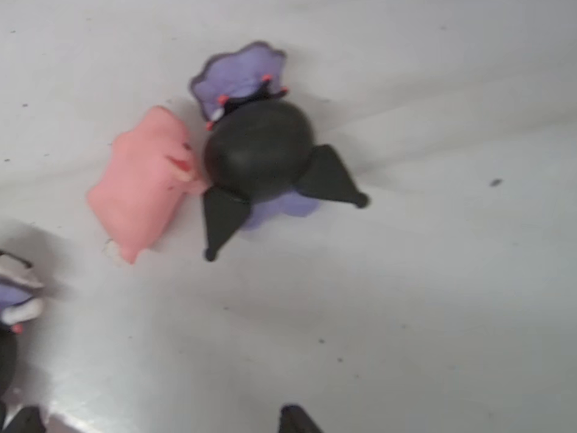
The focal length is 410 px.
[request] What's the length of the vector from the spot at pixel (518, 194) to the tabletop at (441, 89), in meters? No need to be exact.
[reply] 0.04
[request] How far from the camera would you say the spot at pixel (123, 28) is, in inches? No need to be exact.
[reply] 6
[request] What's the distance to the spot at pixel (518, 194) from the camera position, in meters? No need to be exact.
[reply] 0.17
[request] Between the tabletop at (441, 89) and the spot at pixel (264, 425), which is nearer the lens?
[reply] spot at pixel (264, 425)
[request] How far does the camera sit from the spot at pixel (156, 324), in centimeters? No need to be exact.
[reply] 15
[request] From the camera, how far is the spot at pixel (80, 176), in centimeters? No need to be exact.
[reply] 15
